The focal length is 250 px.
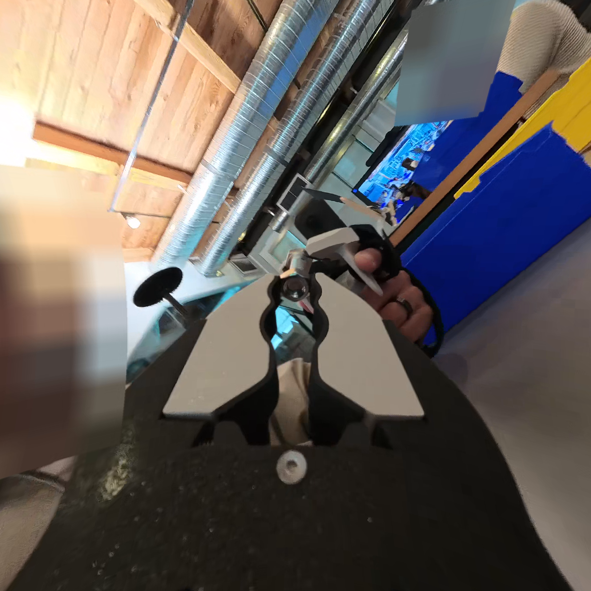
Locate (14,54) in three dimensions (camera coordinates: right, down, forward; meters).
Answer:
(-1.428, -1.225, 1.259)

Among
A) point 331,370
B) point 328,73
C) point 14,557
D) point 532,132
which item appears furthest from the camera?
point 328,73

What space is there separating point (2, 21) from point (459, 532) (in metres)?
2.24

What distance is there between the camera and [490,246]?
296 mm

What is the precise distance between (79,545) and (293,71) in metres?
3.45

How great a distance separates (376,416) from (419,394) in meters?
0.01

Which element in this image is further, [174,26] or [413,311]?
[174,26]

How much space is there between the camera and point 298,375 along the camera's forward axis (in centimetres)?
46.9

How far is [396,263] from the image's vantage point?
0.20m

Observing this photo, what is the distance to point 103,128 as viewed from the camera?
7.439 feet

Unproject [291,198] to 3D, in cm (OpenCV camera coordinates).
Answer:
(-8.3, -180.1, 461.4)

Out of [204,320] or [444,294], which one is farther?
[444,294]

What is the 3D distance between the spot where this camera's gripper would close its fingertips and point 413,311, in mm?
134

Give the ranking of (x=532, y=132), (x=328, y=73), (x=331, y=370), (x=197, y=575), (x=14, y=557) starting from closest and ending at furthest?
1. (x=197, y=575)
2. (x=331, y=370)
3. (x=14, y=557)
4. (x=532, y=132)
5. (x=328, y=73)

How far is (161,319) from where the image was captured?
13.497ft

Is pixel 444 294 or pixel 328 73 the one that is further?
pixel 328 73

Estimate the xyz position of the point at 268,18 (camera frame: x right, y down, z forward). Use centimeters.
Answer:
(-28.6, -297.7, 266.3)

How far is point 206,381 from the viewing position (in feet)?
0.23

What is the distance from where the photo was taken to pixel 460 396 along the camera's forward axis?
0.07 meters

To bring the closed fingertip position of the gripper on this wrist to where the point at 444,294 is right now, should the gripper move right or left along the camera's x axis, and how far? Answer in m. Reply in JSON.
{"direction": "right", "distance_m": 0.193}

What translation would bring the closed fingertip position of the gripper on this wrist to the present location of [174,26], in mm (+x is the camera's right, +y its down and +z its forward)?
(-919, -2035, 1744)

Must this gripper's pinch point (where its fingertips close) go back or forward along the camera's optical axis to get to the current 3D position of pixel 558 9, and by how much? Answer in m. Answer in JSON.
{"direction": "forward", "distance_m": 0.613}

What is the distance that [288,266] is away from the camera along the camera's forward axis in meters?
0.16

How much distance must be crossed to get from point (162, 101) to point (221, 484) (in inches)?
132.04

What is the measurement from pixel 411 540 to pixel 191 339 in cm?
7.5

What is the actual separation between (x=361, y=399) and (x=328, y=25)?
448.4 centimetres

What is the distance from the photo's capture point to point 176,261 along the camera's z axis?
3409 mm
